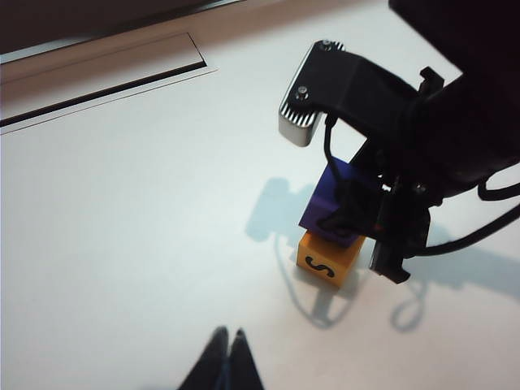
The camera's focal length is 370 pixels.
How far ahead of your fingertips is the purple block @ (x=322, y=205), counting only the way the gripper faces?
~20cm

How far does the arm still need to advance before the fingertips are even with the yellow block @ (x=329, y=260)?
~20cm

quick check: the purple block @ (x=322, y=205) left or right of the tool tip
right

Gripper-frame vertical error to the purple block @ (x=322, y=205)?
down by 7cm

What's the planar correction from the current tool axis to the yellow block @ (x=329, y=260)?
right by 6cm and down by 14cm

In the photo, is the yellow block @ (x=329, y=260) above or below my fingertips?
above

